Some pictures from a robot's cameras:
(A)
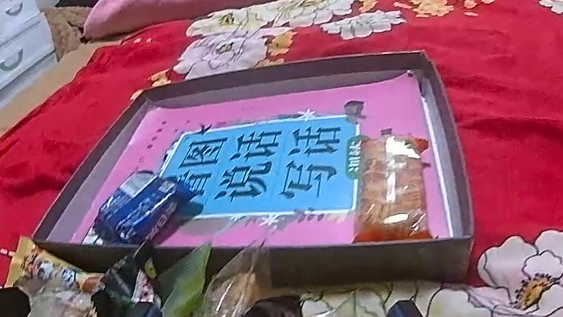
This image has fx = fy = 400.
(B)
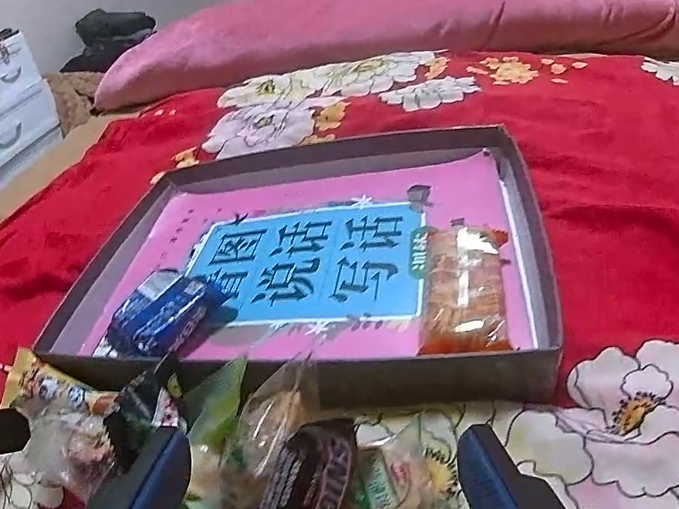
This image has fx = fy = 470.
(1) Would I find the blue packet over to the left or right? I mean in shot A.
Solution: left
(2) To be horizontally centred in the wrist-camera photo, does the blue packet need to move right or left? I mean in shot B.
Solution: right
